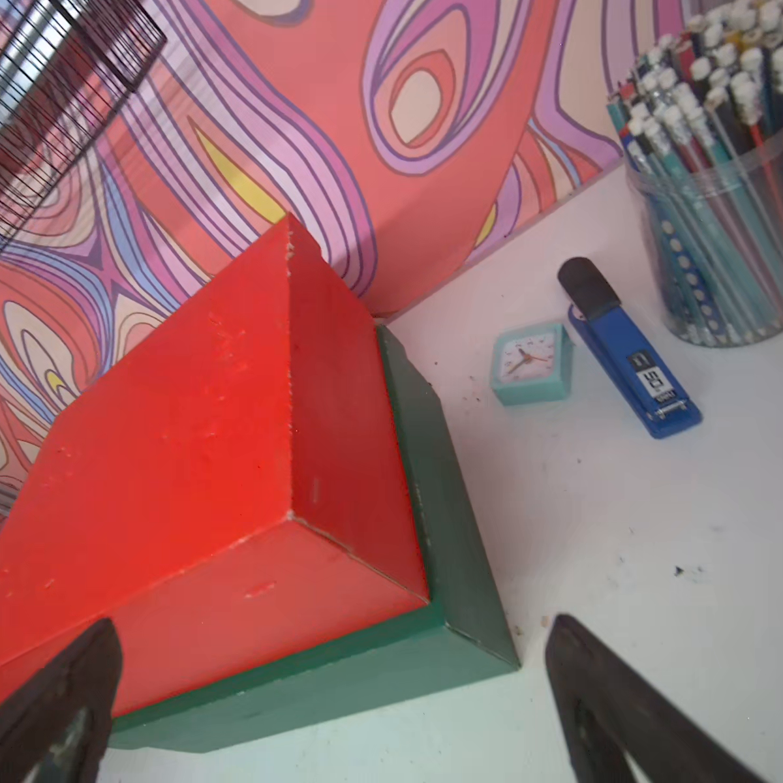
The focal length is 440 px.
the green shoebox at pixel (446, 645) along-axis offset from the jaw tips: 10.0 cm
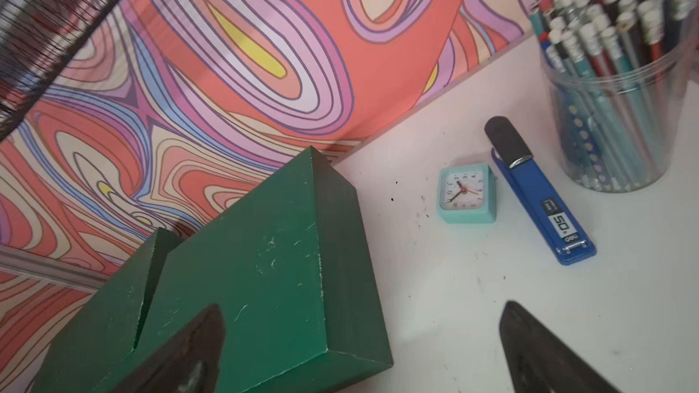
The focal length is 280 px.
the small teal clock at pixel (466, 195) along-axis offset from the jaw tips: 22.2 cm
